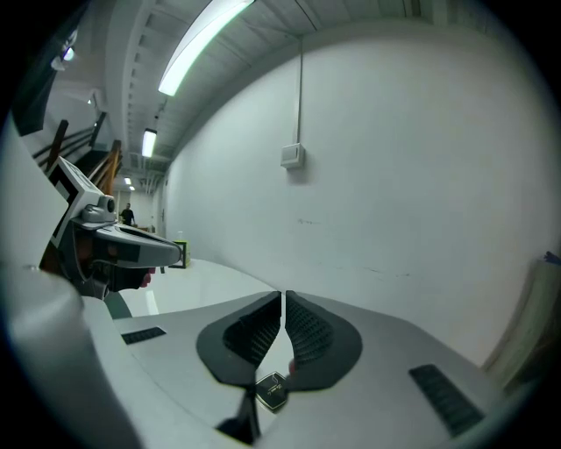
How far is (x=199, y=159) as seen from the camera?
118.5cm

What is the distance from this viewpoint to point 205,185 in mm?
1048

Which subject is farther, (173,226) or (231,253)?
(173,226)

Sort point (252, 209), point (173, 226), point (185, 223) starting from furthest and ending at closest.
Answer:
point (173, 226)
point (185, 223)
point (252, 209)

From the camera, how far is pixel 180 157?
5.936 feet

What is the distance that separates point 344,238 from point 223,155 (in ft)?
3.241

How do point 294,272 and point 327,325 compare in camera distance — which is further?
point 294,272

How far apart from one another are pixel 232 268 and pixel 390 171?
0.919m

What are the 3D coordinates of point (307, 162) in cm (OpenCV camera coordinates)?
(8.7, -27.1, 49.9)

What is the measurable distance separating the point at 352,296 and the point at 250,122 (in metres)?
1.077

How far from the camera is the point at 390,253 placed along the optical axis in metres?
0.343

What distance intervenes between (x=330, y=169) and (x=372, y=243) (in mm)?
294

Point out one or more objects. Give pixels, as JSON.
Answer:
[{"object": "square compact", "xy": [272, 391]}]

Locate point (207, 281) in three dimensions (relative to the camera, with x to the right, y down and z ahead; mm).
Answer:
(-382, 250, 574)

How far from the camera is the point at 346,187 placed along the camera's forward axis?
1.375ft

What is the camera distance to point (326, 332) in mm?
59

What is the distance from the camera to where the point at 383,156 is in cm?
34.2

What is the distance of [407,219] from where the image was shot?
0.314m
